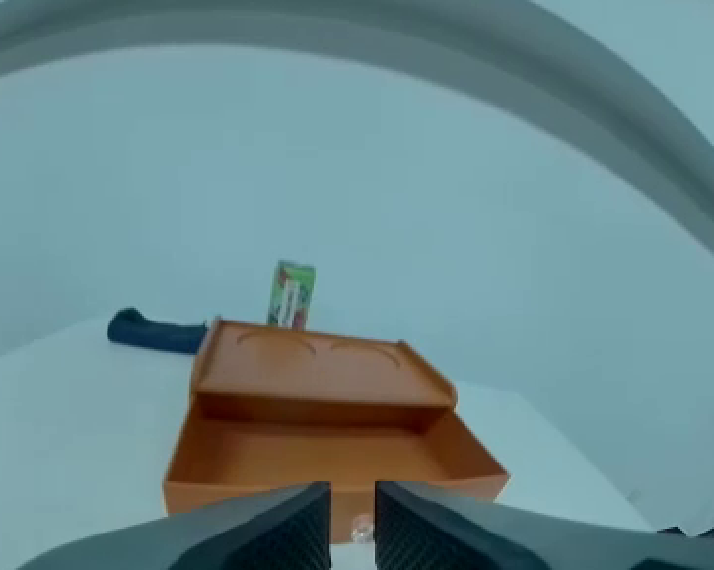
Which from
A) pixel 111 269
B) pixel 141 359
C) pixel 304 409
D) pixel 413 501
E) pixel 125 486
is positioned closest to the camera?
pixel 413 501

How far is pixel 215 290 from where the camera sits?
2.040 feet

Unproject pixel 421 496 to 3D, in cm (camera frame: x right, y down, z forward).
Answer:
(2.2, 6.9, 8.2)

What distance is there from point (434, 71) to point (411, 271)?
0.440m

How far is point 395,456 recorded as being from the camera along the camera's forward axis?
0.884 ft

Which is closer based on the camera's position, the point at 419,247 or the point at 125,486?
the point at 125,486

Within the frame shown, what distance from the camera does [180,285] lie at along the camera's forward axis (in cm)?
61.6

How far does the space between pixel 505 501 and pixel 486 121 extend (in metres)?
0.699

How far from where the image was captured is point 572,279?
25.89 inches

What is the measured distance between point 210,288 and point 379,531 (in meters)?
0.635

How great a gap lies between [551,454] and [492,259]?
426mm

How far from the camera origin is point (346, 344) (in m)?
0.366

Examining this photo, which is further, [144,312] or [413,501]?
[144,312]

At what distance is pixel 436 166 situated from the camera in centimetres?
61.2

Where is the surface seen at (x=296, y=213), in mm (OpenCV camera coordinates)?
(-123, -148, 611)

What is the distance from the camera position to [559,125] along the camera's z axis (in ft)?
1.998

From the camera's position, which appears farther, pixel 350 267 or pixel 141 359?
pixel 350 267

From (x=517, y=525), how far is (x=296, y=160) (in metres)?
0.649

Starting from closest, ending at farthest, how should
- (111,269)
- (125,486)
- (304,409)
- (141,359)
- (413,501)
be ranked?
1. (413,501)
2. (125,486)
3. (304,409)
4. (141,359)
5. (111,269)

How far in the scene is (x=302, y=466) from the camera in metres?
0.229

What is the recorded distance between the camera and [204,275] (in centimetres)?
61.6

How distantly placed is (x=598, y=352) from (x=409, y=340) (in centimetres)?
56.1

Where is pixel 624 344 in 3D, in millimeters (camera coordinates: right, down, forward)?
(782, 141, 690)
